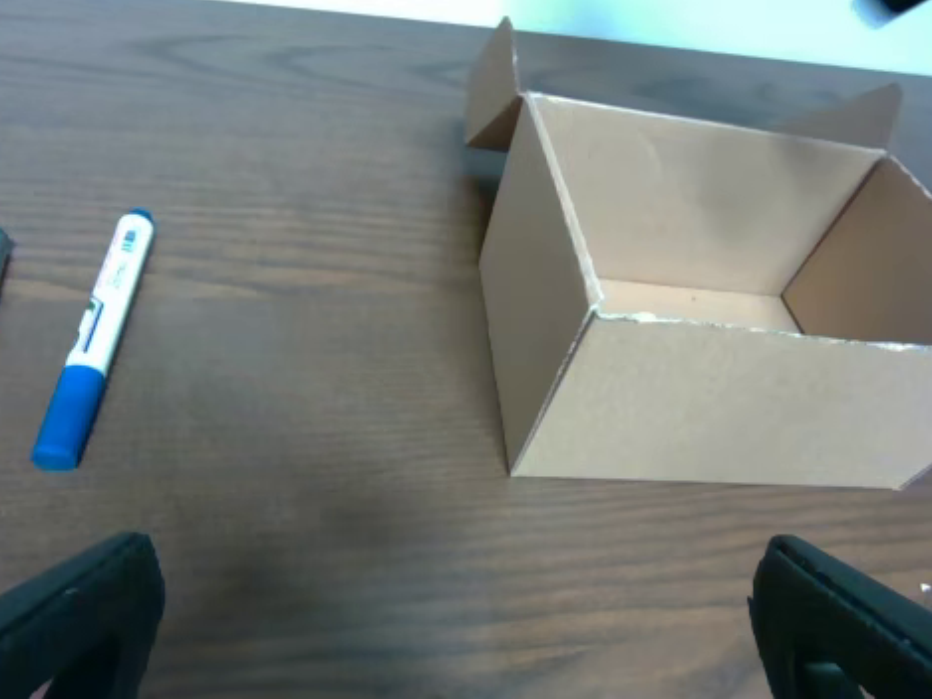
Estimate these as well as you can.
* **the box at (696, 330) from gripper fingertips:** 6 inches
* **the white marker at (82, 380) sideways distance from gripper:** Left by 5 inches
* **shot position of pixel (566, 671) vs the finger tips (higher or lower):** Lower
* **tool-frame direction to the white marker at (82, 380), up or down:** Down
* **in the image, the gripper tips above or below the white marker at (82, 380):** Below
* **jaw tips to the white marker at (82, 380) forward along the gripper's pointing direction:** 6 inches
